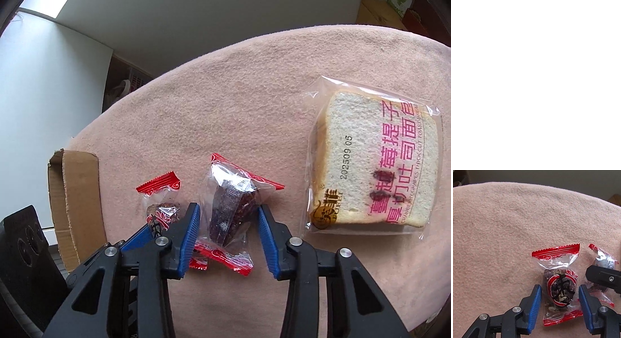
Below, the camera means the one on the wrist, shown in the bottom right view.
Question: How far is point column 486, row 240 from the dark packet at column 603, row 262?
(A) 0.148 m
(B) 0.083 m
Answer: (A)

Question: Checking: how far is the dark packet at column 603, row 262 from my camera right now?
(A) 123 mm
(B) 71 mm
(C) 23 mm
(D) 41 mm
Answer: (A)

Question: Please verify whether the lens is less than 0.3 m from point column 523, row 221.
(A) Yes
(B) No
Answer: (A)

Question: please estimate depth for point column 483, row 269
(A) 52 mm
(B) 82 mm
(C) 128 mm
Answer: (C)

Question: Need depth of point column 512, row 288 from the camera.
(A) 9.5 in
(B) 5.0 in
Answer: (B)

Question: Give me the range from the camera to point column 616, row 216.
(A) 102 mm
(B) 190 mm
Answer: (B)

